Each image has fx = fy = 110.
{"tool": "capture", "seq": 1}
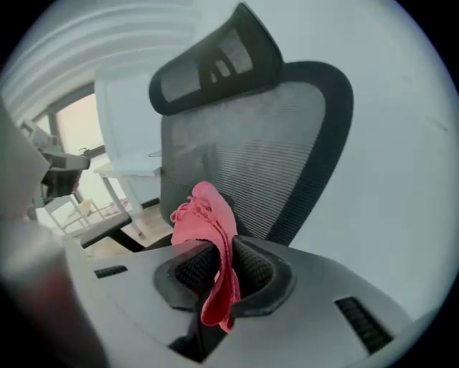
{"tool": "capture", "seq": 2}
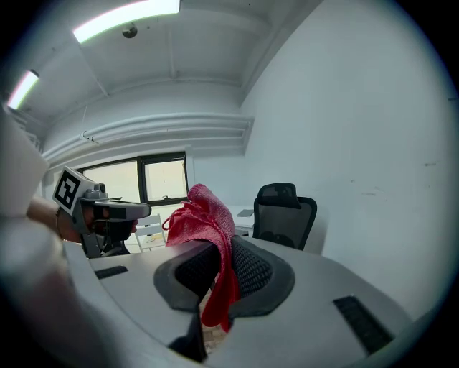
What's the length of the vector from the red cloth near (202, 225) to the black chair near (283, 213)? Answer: Approximately 79.6 centimetres
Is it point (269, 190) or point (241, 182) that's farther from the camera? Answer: Point (241, 182)
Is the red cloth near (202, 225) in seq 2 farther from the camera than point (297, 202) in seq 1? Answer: No
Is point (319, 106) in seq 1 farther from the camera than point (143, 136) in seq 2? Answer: No
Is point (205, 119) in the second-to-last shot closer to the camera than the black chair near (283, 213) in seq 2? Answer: Yes
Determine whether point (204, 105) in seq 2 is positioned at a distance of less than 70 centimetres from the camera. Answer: No
